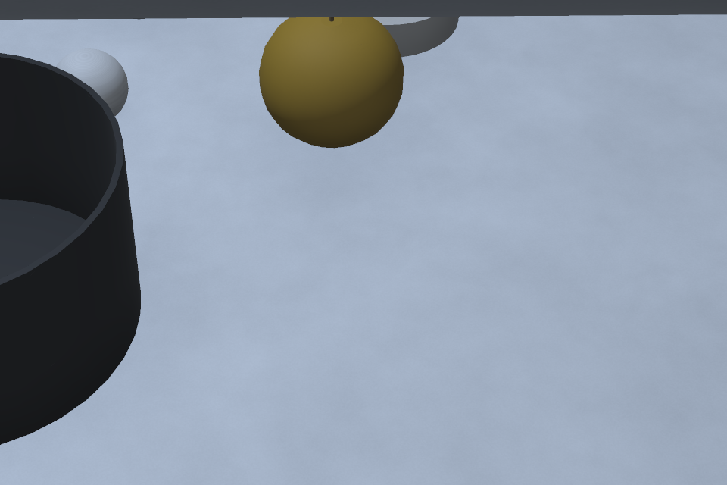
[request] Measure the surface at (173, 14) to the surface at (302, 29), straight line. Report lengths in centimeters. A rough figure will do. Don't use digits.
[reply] forty-three centimetres
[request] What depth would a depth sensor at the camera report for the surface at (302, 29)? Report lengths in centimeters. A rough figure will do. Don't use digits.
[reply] sixty-five centimetres
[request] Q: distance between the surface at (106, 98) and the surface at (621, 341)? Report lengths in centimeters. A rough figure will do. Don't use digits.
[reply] thirty-one centimetres
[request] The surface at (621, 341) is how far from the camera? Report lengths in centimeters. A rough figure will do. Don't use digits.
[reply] fifty-nine centimetres
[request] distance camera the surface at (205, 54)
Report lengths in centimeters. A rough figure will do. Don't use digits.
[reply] seventy-five centimetres
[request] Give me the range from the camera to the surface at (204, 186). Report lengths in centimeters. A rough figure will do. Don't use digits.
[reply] sixty-six centimetres
